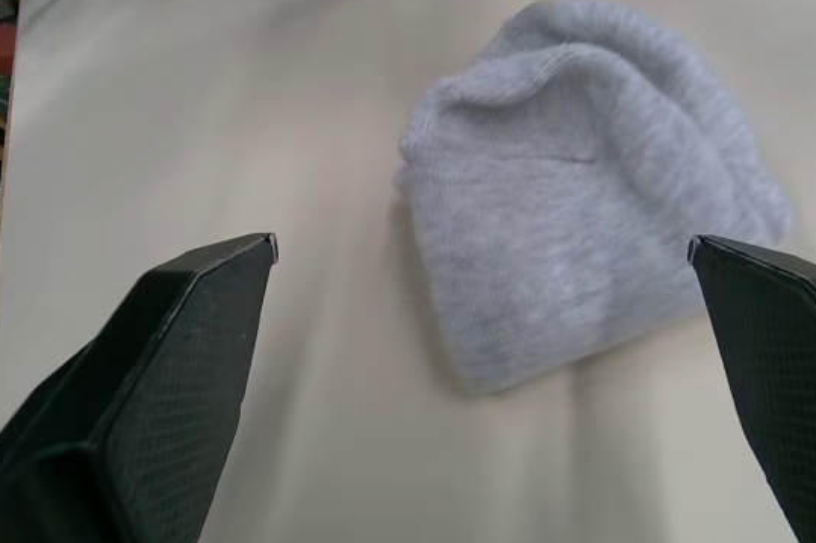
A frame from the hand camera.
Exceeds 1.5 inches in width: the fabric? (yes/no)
yes

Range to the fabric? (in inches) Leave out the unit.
6.1

